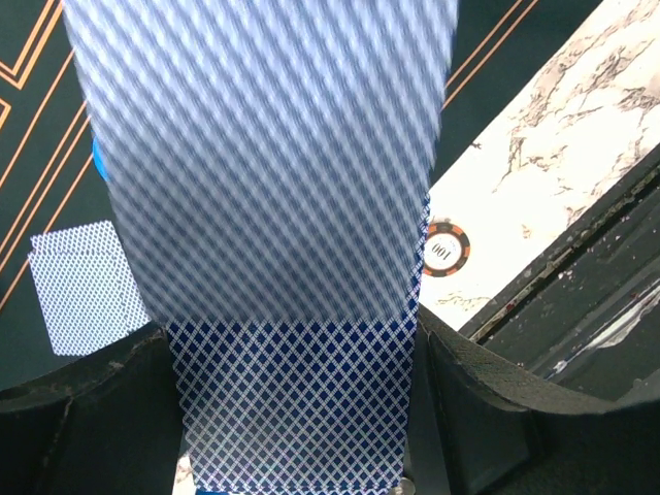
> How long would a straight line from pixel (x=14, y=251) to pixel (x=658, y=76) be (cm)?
44.8
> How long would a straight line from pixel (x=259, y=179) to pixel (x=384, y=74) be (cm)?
3.1
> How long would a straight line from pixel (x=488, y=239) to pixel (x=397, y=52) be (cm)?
26.4
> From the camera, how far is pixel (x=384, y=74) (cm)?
7.9
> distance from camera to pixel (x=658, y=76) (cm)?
28.1
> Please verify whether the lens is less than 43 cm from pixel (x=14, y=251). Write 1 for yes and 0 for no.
1
